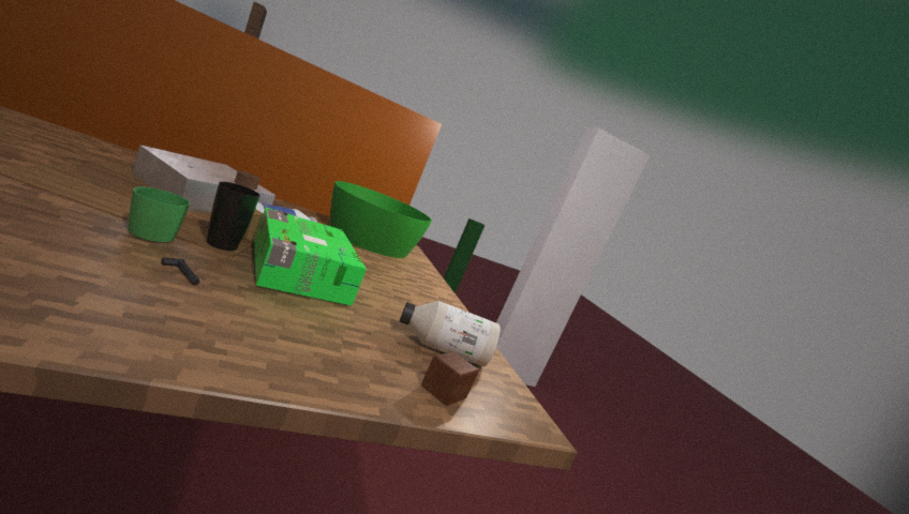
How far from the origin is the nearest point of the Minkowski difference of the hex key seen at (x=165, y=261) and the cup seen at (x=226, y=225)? 9 cm
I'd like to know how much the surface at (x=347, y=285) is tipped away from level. 90°
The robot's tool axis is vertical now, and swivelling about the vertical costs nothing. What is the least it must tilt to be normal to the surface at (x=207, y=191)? 90°
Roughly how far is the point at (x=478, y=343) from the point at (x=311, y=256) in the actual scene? 25 cm
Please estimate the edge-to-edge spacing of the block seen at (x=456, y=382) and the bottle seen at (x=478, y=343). 6 cm
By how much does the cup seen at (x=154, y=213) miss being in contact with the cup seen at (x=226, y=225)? 3 cm
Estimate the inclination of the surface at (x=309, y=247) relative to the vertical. 89°
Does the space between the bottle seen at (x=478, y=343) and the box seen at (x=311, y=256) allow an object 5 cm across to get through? yes
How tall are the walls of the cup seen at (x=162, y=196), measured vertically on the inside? 5 cm
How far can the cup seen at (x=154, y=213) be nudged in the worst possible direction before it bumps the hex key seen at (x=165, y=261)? 6 cm
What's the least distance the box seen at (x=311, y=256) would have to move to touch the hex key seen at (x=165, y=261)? 7 cm
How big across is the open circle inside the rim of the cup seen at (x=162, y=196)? 6 cm
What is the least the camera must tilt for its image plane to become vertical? 11°
